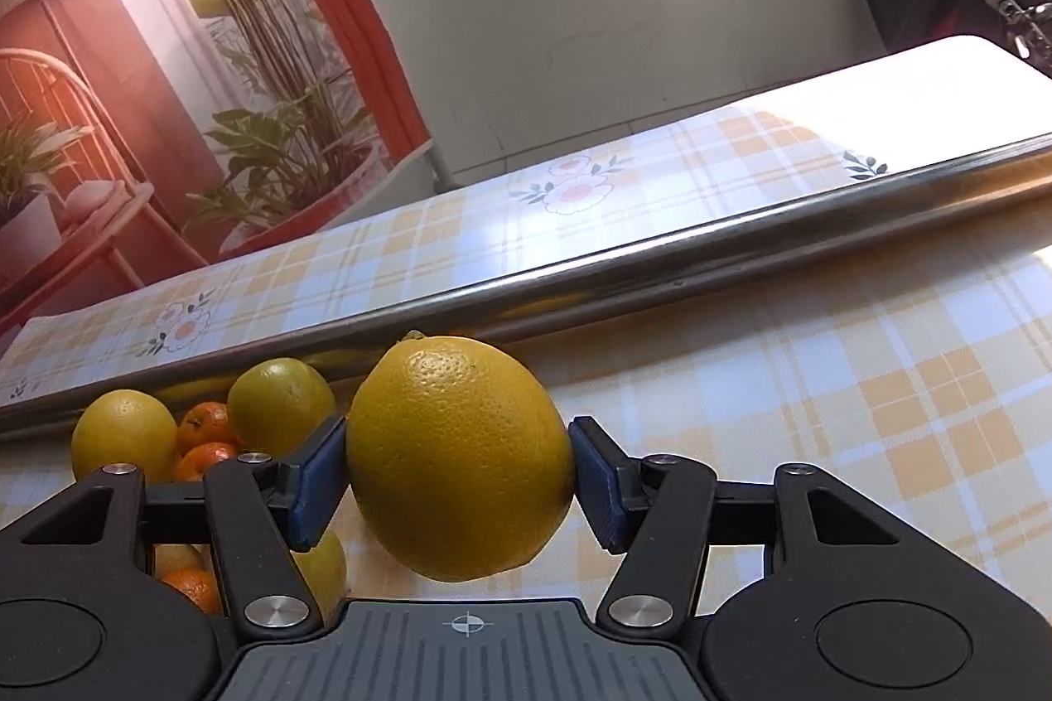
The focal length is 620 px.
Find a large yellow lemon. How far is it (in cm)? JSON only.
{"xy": [458, 452], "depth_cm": 11.3}
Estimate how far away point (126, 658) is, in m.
0.045
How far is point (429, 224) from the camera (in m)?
0.372
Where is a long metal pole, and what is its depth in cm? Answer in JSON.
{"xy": [721, 253], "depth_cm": 22.5}
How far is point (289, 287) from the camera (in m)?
0.378
